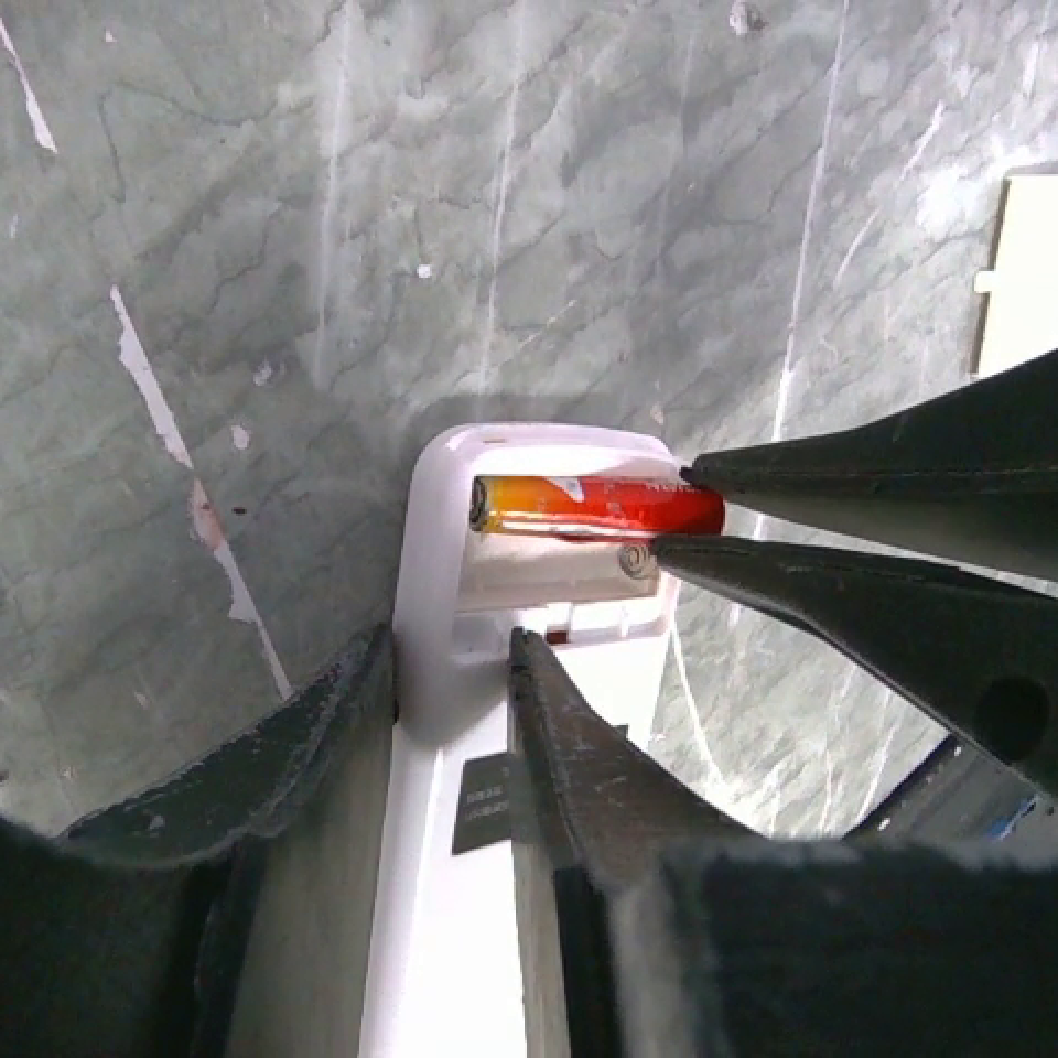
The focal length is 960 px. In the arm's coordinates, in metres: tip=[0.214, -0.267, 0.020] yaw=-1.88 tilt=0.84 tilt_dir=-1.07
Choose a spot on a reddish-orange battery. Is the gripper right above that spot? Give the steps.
Reddish-orange battery: at (569, 508)
Where the gripper would land: (447, 646)
Error right in the image: about 0.020 m
Error up in the image: about 0.021 m
Image right, in the arm's axes = (cos(yaw), sin(yaw)) = (cos(-1.88), sin(-1.88)) = (-0.304, -0.953)
Image up, in the arm's axes = (-sin(yaw), cos(yaw)) = (0.953, -0.304)
Move = error right * image right + error up * image up = 0.020 * (-0.304, -0.953) + 0.021 * (0.953, -0.304) = (0.014, -0.025) m
Target = tip + move = (0.214, -0.267) + (0.014, -0.025) = (0.228, -0.292) m
Length of the move = sqrt(0.014^2 + (-0.025)^2) = 0.029 m
Lined up (within 0.02 m)? 0.029 >= 0.02, so no
